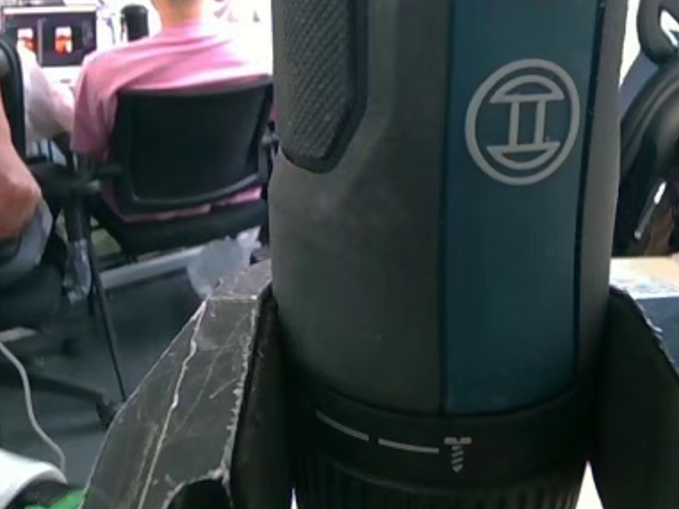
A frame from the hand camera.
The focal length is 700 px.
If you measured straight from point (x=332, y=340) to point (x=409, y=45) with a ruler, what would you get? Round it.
around 3 centimetres

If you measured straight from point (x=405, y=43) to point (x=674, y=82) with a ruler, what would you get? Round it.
around 94 centimetres

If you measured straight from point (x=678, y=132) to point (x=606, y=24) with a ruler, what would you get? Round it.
around 95 centimetres

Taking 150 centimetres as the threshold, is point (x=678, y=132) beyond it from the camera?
no

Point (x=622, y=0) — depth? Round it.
around 6 centimetres

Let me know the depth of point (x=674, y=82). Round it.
around 86 centimetres

